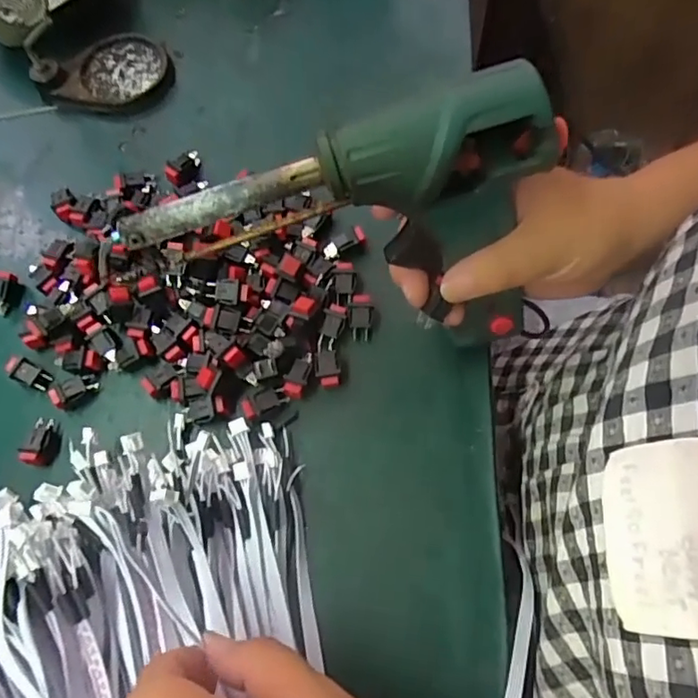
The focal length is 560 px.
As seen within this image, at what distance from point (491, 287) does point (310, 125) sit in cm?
22.2

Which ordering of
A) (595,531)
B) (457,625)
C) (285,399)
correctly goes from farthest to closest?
(285,399)
(457,625)
(595,531)

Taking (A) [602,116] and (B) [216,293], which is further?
(A) [602,116]

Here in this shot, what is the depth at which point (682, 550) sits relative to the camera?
0.167 m

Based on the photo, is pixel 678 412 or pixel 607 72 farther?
pixel 607 72

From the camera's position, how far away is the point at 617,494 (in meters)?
0.189

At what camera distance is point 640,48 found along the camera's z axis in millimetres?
799

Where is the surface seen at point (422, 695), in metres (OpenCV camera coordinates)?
(0.034, 0.159, 0.258)

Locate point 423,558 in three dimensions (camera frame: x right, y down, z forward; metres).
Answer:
(0.038, 0.107, 0.287)

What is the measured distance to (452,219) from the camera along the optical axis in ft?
0.787

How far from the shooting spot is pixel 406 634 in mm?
273

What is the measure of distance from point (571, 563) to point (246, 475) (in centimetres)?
15.1

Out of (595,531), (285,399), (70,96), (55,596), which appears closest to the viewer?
(595,531)

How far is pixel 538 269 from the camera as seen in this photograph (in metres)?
0.251

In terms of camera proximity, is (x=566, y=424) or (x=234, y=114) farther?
(x=234, y=114)

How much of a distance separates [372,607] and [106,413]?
0.180 m

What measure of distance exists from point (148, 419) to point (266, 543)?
100 millimetres

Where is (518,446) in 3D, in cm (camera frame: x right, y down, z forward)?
(10.6, 6.1, 35.2)

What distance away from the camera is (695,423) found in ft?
0.592

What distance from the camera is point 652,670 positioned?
167 millimetres

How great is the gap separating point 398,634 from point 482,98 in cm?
24.1

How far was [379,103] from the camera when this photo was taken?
0.405 m

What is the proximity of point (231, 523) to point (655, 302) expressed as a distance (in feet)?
0.692
